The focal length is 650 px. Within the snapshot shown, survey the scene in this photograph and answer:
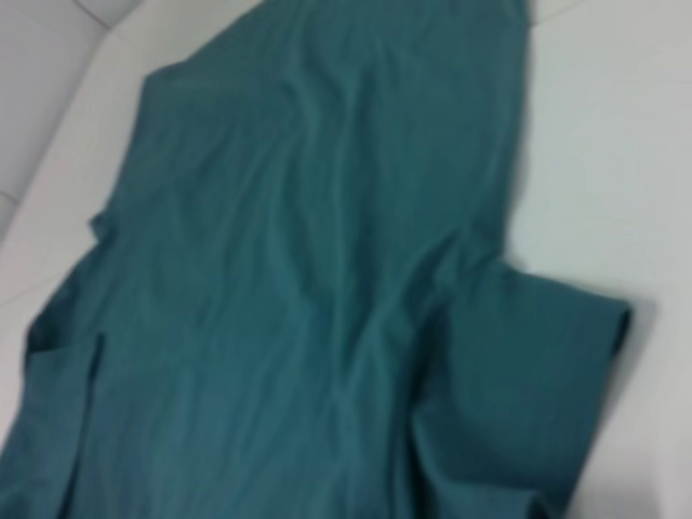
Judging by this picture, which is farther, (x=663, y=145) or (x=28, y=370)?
(x=28, y=370)

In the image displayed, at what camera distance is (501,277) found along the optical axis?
0.314 m

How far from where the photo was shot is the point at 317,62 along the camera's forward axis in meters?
0.568

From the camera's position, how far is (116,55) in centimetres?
108.9

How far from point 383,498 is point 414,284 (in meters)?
0.110

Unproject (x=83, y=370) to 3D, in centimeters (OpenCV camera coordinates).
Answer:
(-22.7, 9.1, 55.8)

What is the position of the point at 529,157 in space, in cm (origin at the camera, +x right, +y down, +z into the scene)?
(9.3, -5.5, 34.6)

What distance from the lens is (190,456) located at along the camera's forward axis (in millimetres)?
405

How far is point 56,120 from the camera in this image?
1.126m

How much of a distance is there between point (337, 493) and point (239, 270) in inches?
8.29

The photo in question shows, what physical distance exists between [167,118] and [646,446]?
65.4 cm

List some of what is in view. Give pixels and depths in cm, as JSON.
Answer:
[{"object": "shirt", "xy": [302, 270], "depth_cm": 42.2}]

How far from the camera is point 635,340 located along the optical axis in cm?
26.0

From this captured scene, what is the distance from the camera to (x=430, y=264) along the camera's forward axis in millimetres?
344

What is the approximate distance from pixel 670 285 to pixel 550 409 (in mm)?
68

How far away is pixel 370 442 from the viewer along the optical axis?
306 mm

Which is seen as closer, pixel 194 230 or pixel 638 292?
pixel 638 292

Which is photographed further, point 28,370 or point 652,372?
point 28,370
